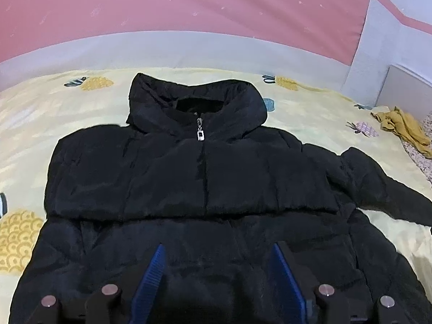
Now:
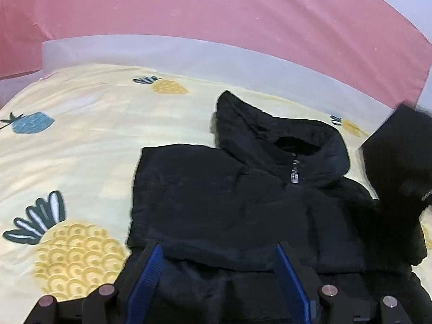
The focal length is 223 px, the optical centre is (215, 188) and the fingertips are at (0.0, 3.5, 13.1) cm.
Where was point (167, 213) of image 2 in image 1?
[68, 185]
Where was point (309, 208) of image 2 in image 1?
[202, 155]
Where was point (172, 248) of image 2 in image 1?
[71, 211]
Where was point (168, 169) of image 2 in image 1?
[72, 150]
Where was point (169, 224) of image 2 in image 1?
[70, 193]
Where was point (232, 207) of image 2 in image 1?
[121, 168]
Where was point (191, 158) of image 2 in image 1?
[91, 137]
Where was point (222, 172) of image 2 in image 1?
[115, 142]
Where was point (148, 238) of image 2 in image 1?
[56, 207]
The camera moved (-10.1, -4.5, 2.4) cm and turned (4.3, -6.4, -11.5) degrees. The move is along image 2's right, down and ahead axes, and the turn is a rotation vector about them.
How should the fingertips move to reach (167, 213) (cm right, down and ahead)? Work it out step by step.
In image 1: (68, 185)
Lens distortion: too large to triangulate
Depth ≈ 22.4 cm
Right of the camera ≈ -5.0 cm
Down from the camera ≈ 2.6 cm
Offset = (right, down, depth) - fingertips = (-5.0, 2.6, 22.4) - (0.0, 3.5, 13.1) = (-5.0, -0.9, 9.3) cm
If I closed now, would that point be between the fingertips? no
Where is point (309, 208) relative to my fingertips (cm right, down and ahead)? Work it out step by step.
In image 1: (202, 155)
Lens distortion: too large to triangulate
Depth ≈ 27.3 cm
Right of the camera ≈ 12.3 cm
Down from the camera ≈ 2.6 cm
Offset = (right, down, depth) - fingertips = (12.3, 2.6, 27.3) - (0.0, 3.5, 13.1) = (12.3, -0.9, 14.2) cm
If I closed now, would that point be between the fingertips? no
